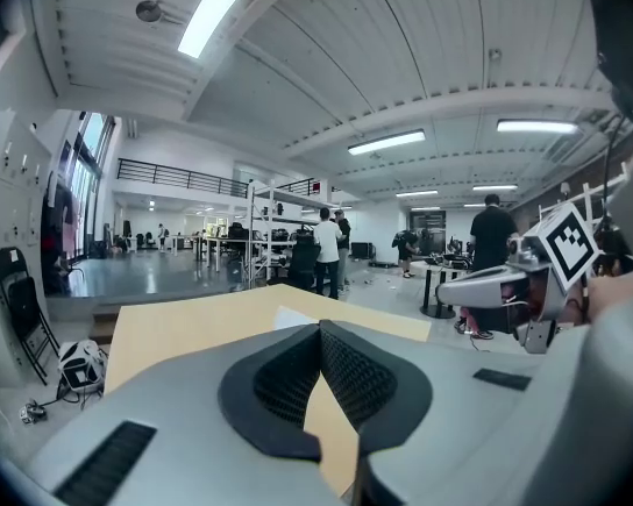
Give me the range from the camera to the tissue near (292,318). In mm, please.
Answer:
470
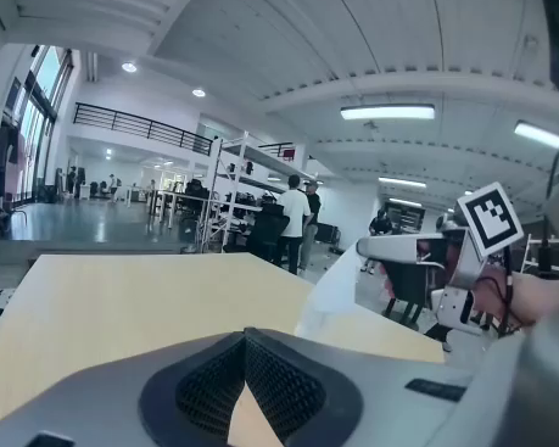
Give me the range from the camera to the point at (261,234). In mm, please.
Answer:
2304
